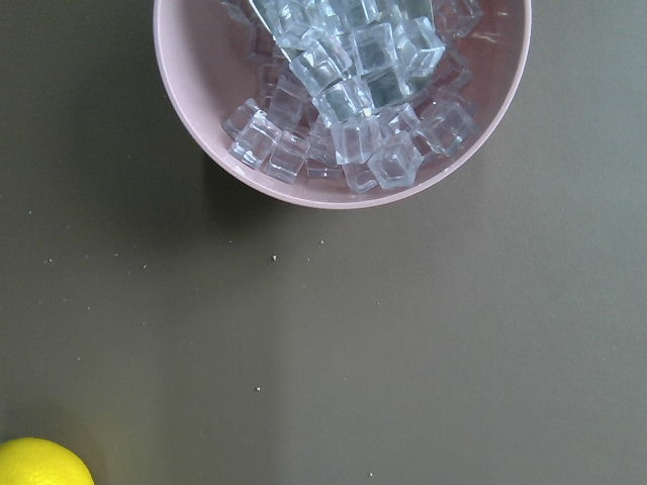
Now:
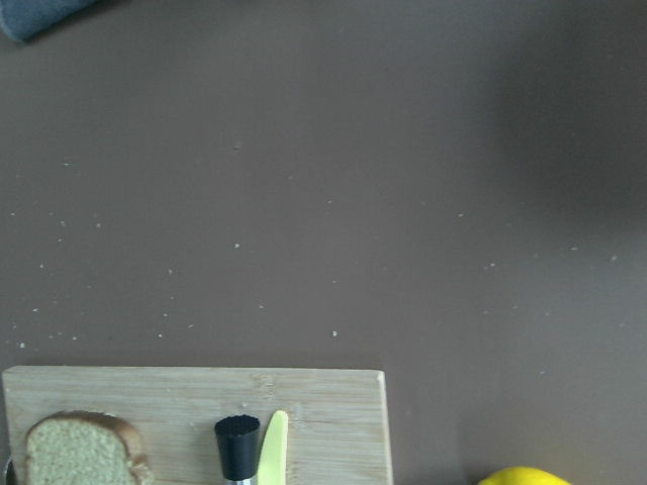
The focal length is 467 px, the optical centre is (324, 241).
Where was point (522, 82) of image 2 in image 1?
[92, 104]
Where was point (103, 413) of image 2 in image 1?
out of view
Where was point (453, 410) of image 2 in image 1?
[6, 387]
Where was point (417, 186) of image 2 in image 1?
out of view
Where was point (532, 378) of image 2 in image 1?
[72, 363]
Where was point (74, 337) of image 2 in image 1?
out of view
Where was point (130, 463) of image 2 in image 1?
out of view
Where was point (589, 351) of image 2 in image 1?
[119, 343]
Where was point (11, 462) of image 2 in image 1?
out of view
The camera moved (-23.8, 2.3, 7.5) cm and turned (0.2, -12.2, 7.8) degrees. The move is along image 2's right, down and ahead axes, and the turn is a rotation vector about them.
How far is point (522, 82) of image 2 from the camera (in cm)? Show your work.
In image 1: (92, 104)
Lens distortion: small
Corrected for the turn = (92, 104) rotated by (-0.2, 12.2, -7.8) degrees = (191, 140)
Shift in x = 191 - 522 = -331 px
Pixels from centre = 191 - 324 = -133 px
Depth = (focal length * move right - pixels from centre * move ahead) / shift = (467 * (-23.8) - (-133) * 7.5) / (-331) = (-11114.6 - (-997.5)) / (-331) = -10117.1 / (-331) = 30.6 cm
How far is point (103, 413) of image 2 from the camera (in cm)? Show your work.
In image 1: out of view, so can't triangulate
Depth by eye ≈ 37.8 cm
